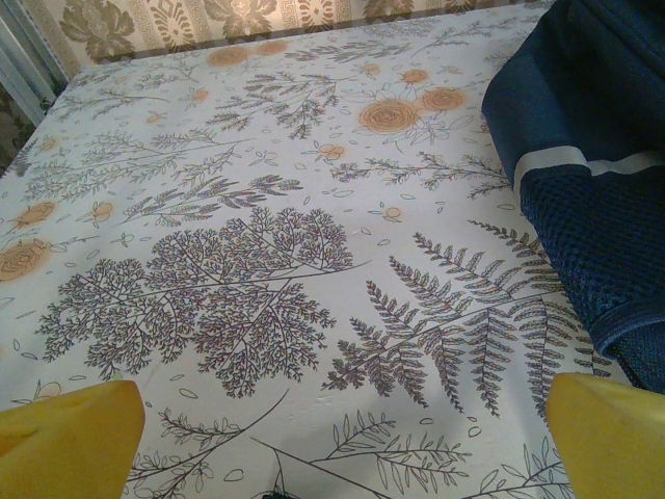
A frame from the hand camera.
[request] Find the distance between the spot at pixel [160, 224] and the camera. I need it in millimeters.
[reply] 233 mm.
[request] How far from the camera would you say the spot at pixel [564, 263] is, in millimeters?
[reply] 150 mm.
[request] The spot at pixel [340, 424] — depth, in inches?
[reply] 5.9 in.
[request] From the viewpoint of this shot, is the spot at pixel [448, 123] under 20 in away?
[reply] Yes.
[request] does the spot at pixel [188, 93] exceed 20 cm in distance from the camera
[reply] Yes.
